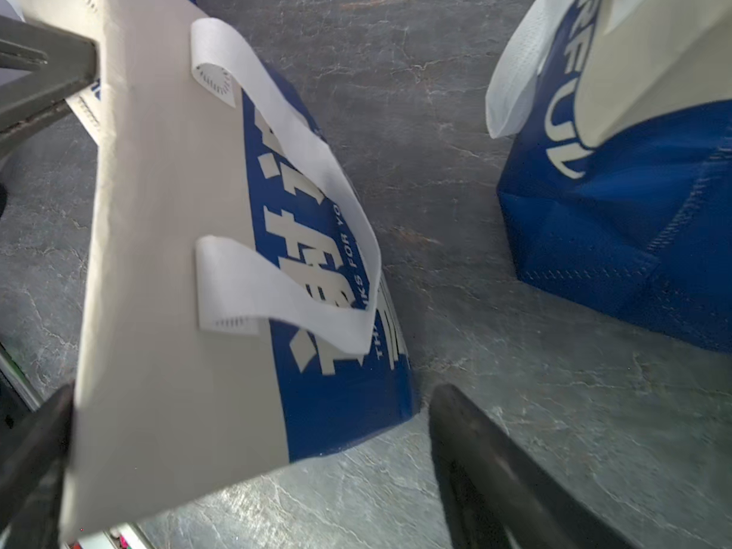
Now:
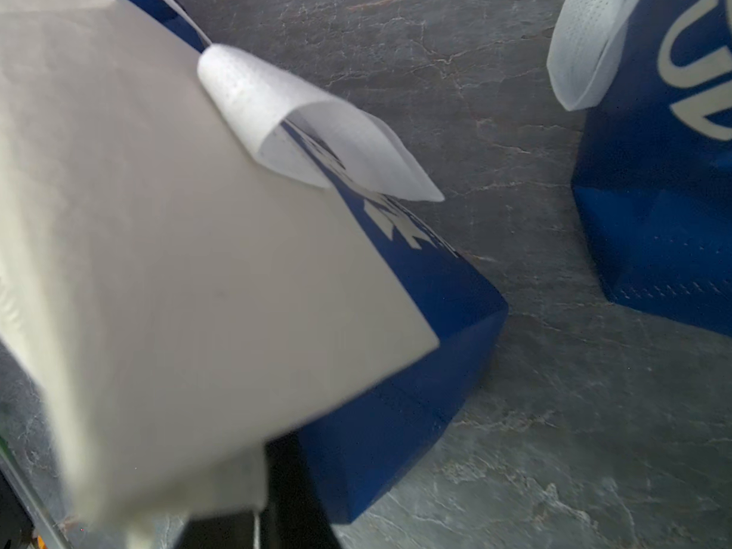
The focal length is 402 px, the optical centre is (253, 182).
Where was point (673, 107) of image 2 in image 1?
[548, 151]
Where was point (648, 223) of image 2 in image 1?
[546, 224]
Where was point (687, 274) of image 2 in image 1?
[571, 264]
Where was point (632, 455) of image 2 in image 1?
[515, 391]
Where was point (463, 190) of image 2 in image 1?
[421, 182]
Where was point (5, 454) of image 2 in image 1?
[19, 376]
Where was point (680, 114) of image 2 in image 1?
[551, 157]
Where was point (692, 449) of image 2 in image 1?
[556, 388]
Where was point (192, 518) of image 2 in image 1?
on the gripper
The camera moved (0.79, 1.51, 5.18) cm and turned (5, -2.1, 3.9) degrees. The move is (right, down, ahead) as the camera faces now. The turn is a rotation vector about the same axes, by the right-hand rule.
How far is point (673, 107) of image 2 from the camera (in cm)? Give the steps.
Match in image 1: (548, 151)
Lens distortion: small
Without the rotation = (548, 151) rotated by (-5, 2.1, -3.9) degrees = (568, 165)
Parallax in x = 568 - 673 = -105 px
Pixels from centre = 568 - 253 = 315 px
Depth = (focal length * move right - pixels from centre * move ahead) / parallax = (402 * 0.79 - 315 * 5.18) / (-105) = (317.58 - 1631.7) / (-105) = -1314.12 / (-105) = 12.5 cm
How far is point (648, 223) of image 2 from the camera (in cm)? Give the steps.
Match in image 1: (546, 224)
Lens distortion: small
Without the rotation = (546, 224) rotated by (-5, 2.1, -3.9) degrees = (576, 240)
Parallax in x = 576 - 648 = -72 px
Pixels from centre = 576 - 253 = 323 px
Depth = (focal length * move right - pixels from centre * move ahead) / parallax = (402 * 0.79 - 323 * 5.18) / (-72) = (317.58 - 1673.14) / (-72) = -1355.56 / (-72) = 18.8 cm
